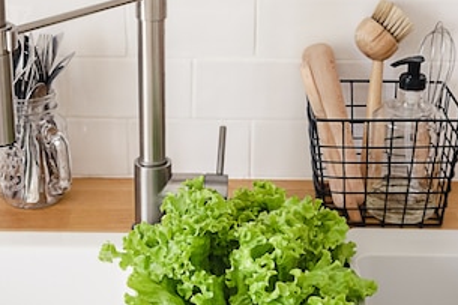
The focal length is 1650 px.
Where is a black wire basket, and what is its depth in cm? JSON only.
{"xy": [397, 167], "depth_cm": 196.9}
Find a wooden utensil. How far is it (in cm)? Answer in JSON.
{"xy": [334, 128], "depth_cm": 195.8}
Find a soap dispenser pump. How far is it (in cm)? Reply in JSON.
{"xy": [403, 152], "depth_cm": 195.8}
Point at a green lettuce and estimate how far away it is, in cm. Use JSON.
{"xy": [251, 275], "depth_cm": 160.1}
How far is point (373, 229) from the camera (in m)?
1.912
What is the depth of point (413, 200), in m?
1.966
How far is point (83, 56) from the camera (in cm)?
203.8
